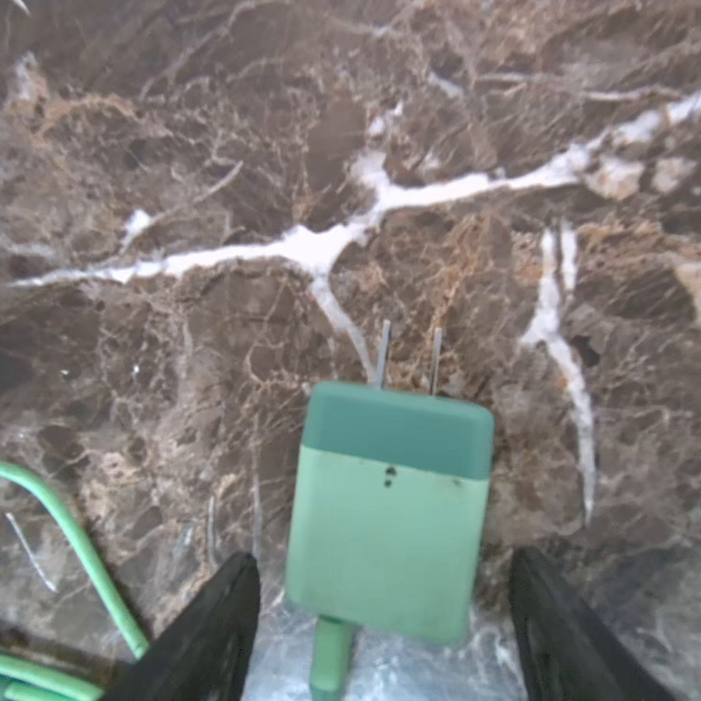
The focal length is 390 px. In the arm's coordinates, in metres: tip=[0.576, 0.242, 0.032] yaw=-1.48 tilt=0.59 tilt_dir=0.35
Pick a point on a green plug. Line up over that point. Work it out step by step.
Green plug: pixel (389, 516)
Going straight down, the gripper lands at: (381, 570)
Gap right in the image ≈ 0.005 m
Gap up in the image ≈ 0.017 m
Image right, in the arm's axes = (cos(yaw), sin(yaw)) = (cos(-1.48), sin(-1.48)) = (0.091, -0.996)
Image up, in the arm's axes = (-sin(yaw), cos(yaw)) = (0.996, 0.091)
Move = gap right * image right + gap up * image up = 0.005 * (0.091, -0.996) + 0.017 * (0.996, 0.091) = (0.017, -0.003) m
New position = tip + move = (0.576, 0.242) + (0.017, -0.003) = (0.593, 0.239) m
Length of the move = sqrt(0.017^2 + (-0.003)^2) = 0.017 m
Lined up to begin with (within 0.02 m)? 0.017 < 0.02, so yes
